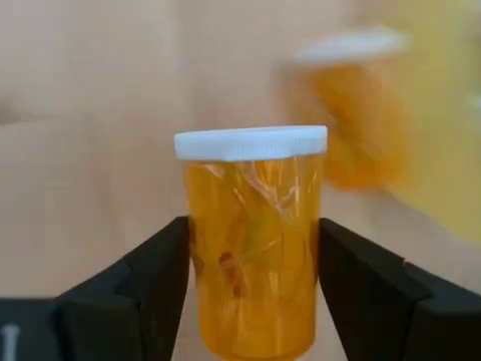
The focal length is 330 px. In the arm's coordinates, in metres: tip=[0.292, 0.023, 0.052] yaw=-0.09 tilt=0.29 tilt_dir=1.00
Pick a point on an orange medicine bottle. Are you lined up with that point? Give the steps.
Orange medicine bottle: pixel (252, 251)
Going straight down, the gripper lands at: (252, 236)
Error right in the picture ≈ -0.004 m
Error up in the picture ≈ 0.001 m
Picture right, in the arm's axes = (cos(yaw), sin(yaw)) = (cos(-0.09), sin(-0.09)) = (0.996, -0.090)
Picture up, in the arm's axes = (-sin(yaw), cos(yaw)) = (0.090, 0.996)
Move = error right · picture right + error up · picture up = -0.004 · (0.996, -0.090) + 0.001 · (0.090, 0.996) = (-0.004, 0.001) m
Goal = tip + move = (0.292, 0.023) + (-0.004, 0.001) = (0.288, 0.024) m
Length of the move = √((-0.004)² + 0.001²) = 0.004 m
Lined up (within 0.02 m)? 0.004 < 0.02, so yes
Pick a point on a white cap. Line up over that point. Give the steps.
White cap: pixel (252, 143)
Going straight down, the gripper lands at: (252, 236)
Error right in the picture ≈ -0.006 m
Error up in the picture ≈ 0.031 m
Picture right, in the arm's axes = (cos(yaw), sin(yaw)) = (cos(-0.09), sin(-0.09)) = (0.996, -0.090)
Picture up, in the arm's axes = (-sin(yaw), cos(yaw)) = (0.090, 0.996)
Move = error right · picture right + error up · picture up = -0.006 · (0.996, -0.090) + 0.031 · (0.090, 0.996) = (-0.003, 0.031) m
Goal = tip + move = (0.292, 0.023) + (-0.003, 0.031) = (0.289, 0.054) m
Length of the move = √((-0.003)² + 0.031²) = 0.031 m
Lined up to begin with (within 0.02 m)? 0.031 ≥ 0.02, so no
